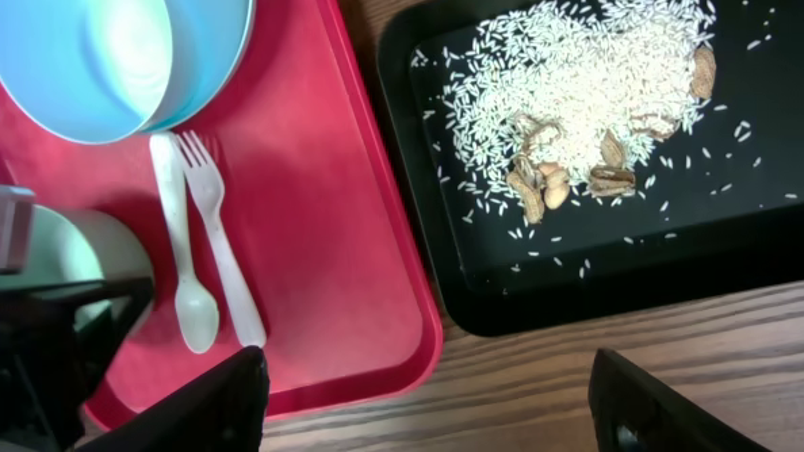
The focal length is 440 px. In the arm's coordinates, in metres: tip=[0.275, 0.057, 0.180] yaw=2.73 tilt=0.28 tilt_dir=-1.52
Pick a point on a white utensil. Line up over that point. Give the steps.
White utensil: at (198, 165)
Going straight down, the gripper lands at: (466, 210)
Error right in the image ≈ -0.181 m
Error up in the image ≈ 0.026 m
Image right, in the arm's axes = (cos(yaw), sin(yaw)) = (cos(2.73), sin(2.73)) = (-0.916, 0.400)
Image up, in the arm's axes = (-sin(yaw), cos(yaw)) = (-0.400, -0.916)
Move = error right × image right + error up × image up = -0.181 × (-0.916, 0.400) + 0.026 × (-0.400, -0.916) = (0.155, -0.096) m
Goal = tip + move = (0.275, 0.057) + (0.155, -0.096) = (0.430, -0.039) m
Length of the move = √(0.155² + (-0.096)²) = 0.182 m
Lined up already (within 0.02 m)? 0.182 ≥ 0.02, so no
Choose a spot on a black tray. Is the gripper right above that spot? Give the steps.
Black tray: at (758, 240)
Going straight down, the gripper lands at: (466, 210)
Error right in the image ≈ 0.172 m
Error up in the image ≈ -0.011 m
Image right, in the arm's axes = (cos(yaw), sin(yaw)) = (cos(2.73), sin(2.73)) = (-0.916, 0.400)
Image up, in the arm's axes = (-sin(yaw), cos(yaw)) = (-0.400, -0.916)
Move = error right × image right + error up × image up = 0.172 × (-0.916, 0.400) + (-0.011) × (-0.400, -0.916) = (-0.153, 0.079) m
Goal = tip + move = (0.275, 0.057) + (-0.153, 0.079) = (0.122, 0.136) m
Length of the move = √((-0.153)² + 0.079²) = 0.172 m
Lined up (within 0.02 m)? 0.172 ≥ 0.02, so no
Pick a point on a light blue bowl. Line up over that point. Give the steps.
Light blue bowl: at (123, 34)
Going straight down, the gripper lands at: (466, 210)
Error right in the image ≈ -0.229 m
Error up in the image ≈ 0.112 m
Image right, in the arm's axes = (cos(yaw), sin(yaw)) = (cos(2.73), sin(2.73)) = (-0.916, 0.400)
Image up, in the arm's axes = (-sin(yaw), cos(yaw)) = (-0.400, -0.916)
Move = error right × image right + error up × image up = -0.229 × (-0.916, 0.400) + 0.112 × (-0.400, -0.916) = (0.165, -0.194) m
Goal = tip + move = (0.275, 0.057) + (0.165, -0.194) = (0.440, -0.137) m
Length of the move = √(0.165² + (-0.194)²) = 0.255 m
Lined up already (within 0.02 m)? 0.255 ≥ 0.02, so no
